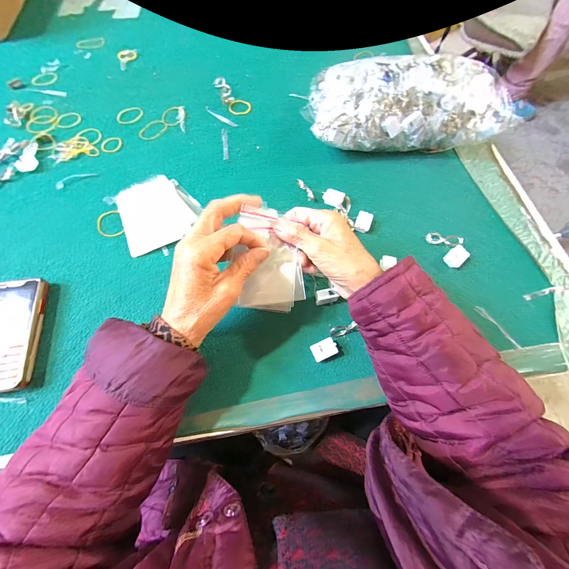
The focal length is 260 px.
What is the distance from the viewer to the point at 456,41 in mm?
1124

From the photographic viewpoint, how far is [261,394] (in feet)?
0.930

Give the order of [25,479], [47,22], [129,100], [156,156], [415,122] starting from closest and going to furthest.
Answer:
[25,479]
[415,122]
[156,156]
[129,100]
[47,22]

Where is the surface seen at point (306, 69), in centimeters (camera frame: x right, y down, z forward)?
(4.2, -41.2, 49.2)

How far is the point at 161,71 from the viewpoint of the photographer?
0.486 metres

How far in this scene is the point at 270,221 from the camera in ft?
0.894

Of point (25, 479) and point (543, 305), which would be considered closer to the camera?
point (25, 479)

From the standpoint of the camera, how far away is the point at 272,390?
0.284 m

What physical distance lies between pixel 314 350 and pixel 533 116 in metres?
1.685

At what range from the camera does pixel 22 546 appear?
0.179m

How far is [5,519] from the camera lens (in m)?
0.186

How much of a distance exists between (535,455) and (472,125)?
410mm

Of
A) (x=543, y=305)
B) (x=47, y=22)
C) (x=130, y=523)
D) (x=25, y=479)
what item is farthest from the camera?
(x=47, y=22)

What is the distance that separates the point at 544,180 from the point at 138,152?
1.491 metres

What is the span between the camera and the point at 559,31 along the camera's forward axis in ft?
3.067

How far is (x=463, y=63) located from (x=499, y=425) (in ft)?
1.552

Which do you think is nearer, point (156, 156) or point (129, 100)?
point (156, 156)

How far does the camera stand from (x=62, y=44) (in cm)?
50.9

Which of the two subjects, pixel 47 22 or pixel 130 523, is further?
pixel 47 22

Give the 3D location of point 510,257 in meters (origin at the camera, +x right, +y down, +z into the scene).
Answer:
(0.306, -0.037, 0.347)

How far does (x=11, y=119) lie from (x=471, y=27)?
4.990 ft

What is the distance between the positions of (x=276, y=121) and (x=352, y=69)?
13.5 centimetres

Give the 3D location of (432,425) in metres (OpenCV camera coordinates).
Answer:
(0.137, 0.131, 0.238)
